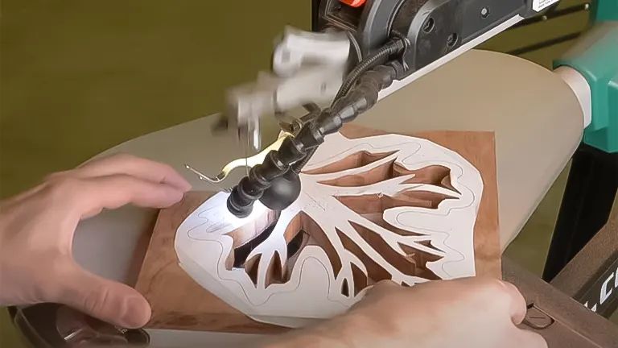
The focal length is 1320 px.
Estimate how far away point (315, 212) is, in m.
1.195
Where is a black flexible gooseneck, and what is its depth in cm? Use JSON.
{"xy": [313, 134], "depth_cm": 104.1}
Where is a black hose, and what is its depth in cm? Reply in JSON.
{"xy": [352, 79], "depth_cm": 104.8}
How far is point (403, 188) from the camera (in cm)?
121.5
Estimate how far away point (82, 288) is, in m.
1.069
